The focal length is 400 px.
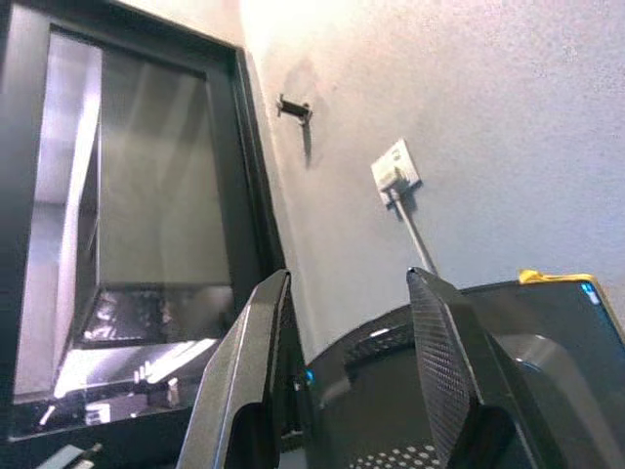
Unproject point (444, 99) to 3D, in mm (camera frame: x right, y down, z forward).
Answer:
(220, -218, 658)

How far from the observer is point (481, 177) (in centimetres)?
59.1

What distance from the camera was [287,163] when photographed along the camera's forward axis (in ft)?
3.785

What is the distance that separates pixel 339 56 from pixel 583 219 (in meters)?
0.673

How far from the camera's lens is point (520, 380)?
7.1cm

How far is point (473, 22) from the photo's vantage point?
628mm

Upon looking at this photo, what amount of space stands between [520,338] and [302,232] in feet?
2.399

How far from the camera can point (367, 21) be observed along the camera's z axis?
33.67 inches

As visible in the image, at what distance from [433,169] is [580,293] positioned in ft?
1.195

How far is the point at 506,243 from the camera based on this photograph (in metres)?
0.554

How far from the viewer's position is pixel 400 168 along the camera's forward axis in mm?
728

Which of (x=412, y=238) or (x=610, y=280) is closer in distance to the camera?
(x=610, y=280)

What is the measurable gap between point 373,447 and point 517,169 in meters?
0.410

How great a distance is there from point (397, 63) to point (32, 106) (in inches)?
35.66

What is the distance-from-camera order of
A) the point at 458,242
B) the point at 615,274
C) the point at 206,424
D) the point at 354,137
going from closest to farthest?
the point at 206,424
the point at 615,274
the point at 458,242
the point at 354,137

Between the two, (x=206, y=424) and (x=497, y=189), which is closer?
(x=206, y=424)

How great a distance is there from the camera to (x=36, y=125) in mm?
983

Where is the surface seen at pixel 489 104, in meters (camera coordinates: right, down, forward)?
(0.266, -0.189, 0.593)

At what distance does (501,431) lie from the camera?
65mm

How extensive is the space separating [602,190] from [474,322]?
0.496 meters

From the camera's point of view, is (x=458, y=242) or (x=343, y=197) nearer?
(x=458, y=242)

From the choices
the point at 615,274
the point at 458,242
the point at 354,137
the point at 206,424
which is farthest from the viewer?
the point at 354,137

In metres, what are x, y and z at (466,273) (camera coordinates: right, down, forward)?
(0.232, 0.065, 0.598)
